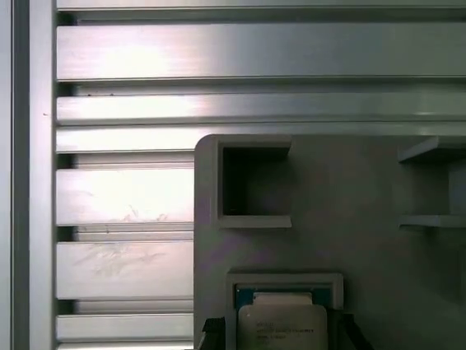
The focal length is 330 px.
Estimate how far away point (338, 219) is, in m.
0.17
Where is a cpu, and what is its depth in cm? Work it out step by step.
Position in the image: (281, 341)
Endpoints: (236, 342), (328, 342)
Apparent size = 328 - 236 = 92 px
Actual size: about 4.3 cm
Depth = focal length * actual size / apparent size = 330 * 4.3 / 92 = 15.4 cm
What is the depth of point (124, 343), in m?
0.18
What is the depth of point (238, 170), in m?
0.17
